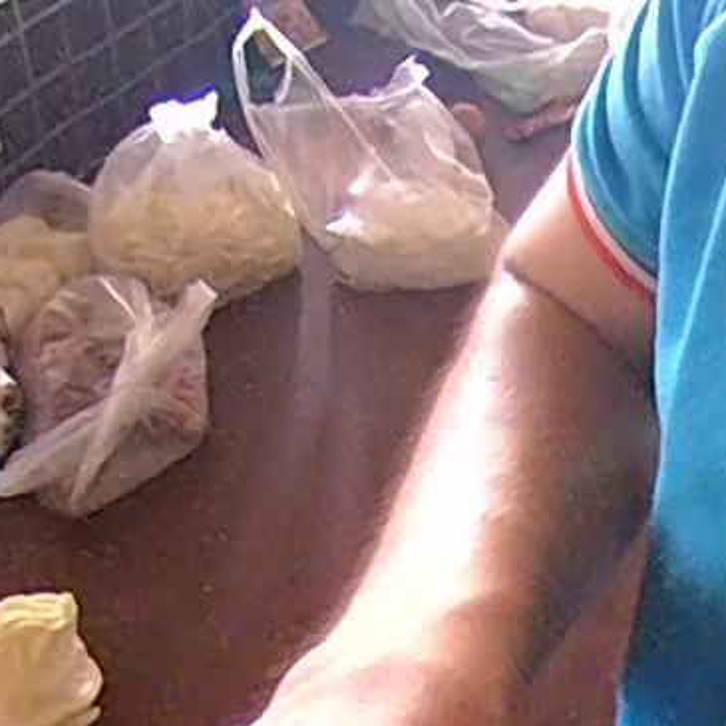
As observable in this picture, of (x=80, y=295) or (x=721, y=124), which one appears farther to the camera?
(x=80, y=295)

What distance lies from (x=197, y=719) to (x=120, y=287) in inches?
10.85

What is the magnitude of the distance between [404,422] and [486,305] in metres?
0.364

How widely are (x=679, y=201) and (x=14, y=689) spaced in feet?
1.352

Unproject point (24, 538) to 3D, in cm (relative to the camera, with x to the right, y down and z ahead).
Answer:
(-19.0, 9.8, 65.6)

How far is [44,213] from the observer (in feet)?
2.571

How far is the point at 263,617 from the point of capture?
74.0cm

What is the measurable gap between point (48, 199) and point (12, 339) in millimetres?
124

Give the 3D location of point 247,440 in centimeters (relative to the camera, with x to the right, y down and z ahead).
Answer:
(-7.2, 4.8, 71.6)

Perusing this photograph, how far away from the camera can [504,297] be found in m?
0.403

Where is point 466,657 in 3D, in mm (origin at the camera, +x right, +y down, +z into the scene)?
(22, 63, 247)

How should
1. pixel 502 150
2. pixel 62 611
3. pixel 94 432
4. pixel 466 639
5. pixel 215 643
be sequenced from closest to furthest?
pixel 466 639, pixel 62 611, pixel 94 432, pixel 215 643, pixel 502 150

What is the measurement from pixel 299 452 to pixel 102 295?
0.160m

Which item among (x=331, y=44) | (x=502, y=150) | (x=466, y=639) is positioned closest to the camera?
(x=466, y=639)

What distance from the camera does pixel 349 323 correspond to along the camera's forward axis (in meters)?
0.738

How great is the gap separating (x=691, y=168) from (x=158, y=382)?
454 millimetres

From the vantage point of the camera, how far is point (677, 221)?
284mm

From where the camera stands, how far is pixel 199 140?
734mm

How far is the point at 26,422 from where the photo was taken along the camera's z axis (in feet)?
2.196

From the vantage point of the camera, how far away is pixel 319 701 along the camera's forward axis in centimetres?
22.8

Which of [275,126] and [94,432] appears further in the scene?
[275,126]

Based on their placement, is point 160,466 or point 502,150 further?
point 502,150

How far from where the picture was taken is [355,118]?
75.4cm
